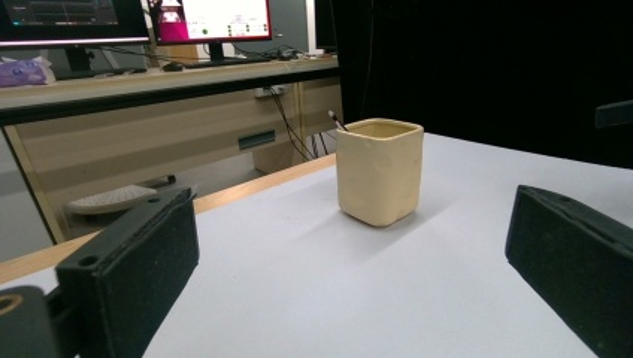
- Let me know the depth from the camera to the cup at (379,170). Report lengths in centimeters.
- 34.2 cm
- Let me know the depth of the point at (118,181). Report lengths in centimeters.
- 132.5 cm
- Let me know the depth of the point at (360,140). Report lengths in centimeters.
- 34.4 cm
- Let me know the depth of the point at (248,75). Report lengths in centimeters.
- 148.2 cm
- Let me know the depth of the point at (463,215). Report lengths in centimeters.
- 39.4 cm
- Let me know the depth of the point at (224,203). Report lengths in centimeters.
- 50.6 cm
